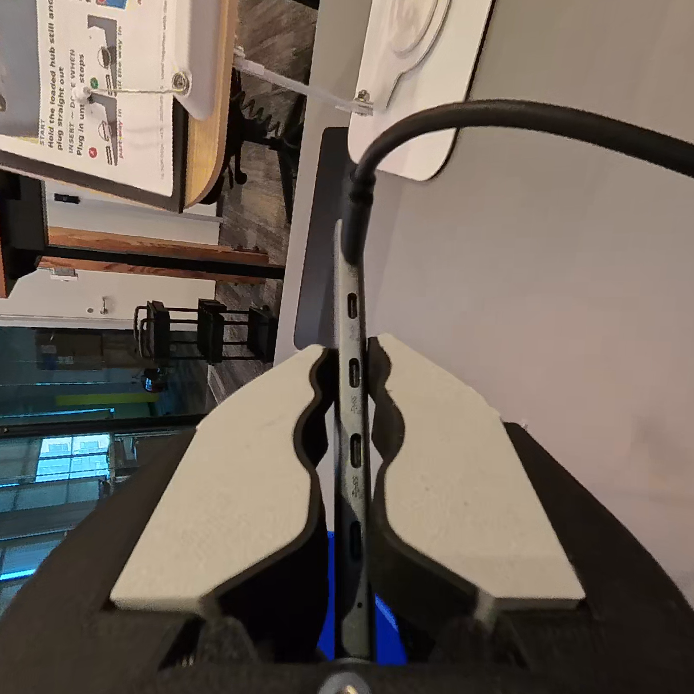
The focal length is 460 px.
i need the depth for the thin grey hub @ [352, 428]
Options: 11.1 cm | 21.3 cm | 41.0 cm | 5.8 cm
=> 11.1 cm
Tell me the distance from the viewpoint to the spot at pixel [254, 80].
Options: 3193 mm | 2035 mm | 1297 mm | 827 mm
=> 3193 mm
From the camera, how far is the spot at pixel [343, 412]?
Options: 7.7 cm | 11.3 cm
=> 11.3 cm
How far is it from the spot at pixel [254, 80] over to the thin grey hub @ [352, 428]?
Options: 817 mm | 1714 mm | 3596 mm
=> 3596 mm
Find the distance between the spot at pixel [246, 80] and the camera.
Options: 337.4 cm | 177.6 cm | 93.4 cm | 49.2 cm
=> 337.4 cm
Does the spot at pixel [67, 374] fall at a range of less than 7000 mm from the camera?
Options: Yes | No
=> Yes
